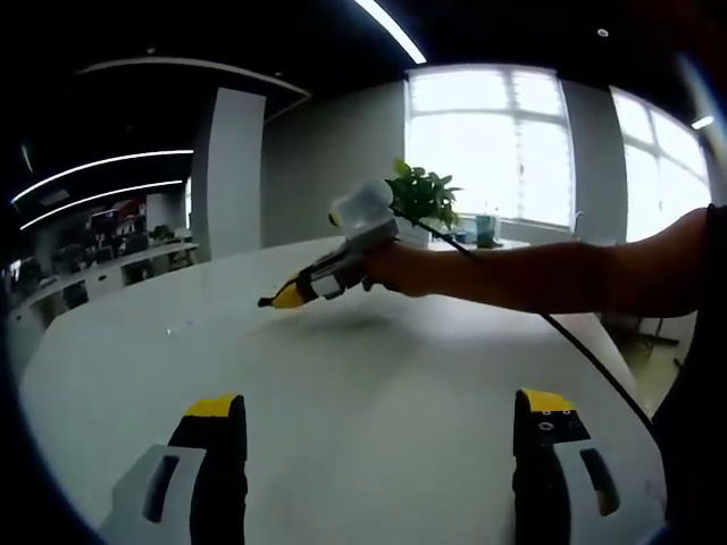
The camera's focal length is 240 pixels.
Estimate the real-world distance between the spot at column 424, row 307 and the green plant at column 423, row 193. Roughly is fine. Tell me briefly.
It comes to 0.6 metres.

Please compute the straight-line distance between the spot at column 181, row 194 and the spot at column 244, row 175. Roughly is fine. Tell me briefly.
That's roughly 3.5 metres.

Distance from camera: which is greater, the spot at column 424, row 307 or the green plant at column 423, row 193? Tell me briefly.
That's the green plant at column 423, row 193.

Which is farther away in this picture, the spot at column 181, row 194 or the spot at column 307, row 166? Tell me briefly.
It would be the spot at column 181, row 194.

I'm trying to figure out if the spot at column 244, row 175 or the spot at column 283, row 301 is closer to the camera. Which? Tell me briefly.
Going with the spot at column 283, row 301.

